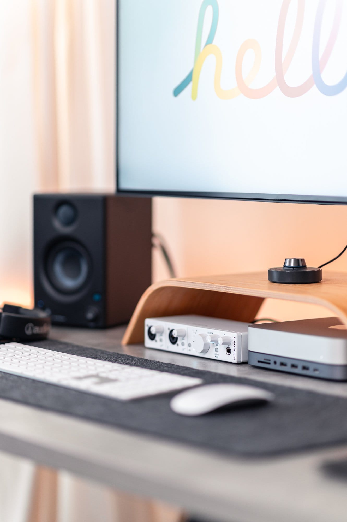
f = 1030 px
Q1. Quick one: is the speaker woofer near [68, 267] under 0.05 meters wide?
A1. no

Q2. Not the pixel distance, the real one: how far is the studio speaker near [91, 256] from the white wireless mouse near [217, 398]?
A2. 0.56 meters

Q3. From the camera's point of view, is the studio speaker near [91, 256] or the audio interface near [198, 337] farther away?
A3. the studio speaker

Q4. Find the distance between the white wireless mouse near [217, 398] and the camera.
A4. 1.13 meters

